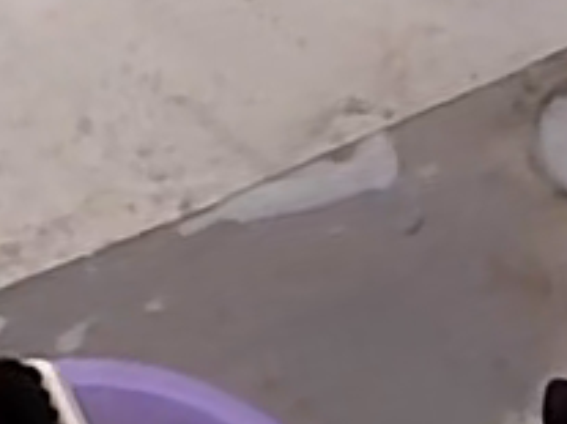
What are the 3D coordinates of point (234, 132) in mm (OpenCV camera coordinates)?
(-44, -72, 1402)

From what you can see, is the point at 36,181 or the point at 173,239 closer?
the point at 173,239

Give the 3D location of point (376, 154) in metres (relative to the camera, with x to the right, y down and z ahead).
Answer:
(0.059, -0.037, 0.984)

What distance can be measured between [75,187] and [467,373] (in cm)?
56.0

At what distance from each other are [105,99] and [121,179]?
3.23 inches

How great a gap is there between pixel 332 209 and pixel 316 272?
0.139 feet

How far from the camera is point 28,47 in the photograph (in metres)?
1.443

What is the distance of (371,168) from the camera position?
98.1cm

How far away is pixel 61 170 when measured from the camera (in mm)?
1393

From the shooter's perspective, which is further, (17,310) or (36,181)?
(36,181)

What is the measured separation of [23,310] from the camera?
965 millimetres

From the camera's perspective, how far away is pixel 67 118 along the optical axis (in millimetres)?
1405

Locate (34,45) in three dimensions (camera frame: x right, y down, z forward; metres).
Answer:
(-0.228, -0.154, 1.442)

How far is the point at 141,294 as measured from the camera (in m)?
0.957

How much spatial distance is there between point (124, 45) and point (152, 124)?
85mm

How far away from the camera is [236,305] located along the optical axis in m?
0.953

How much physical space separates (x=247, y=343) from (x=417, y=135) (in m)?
0.172

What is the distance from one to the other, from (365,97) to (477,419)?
53.9cm

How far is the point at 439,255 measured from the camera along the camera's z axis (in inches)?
37.35

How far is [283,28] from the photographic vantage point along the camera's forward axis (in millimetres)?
1446
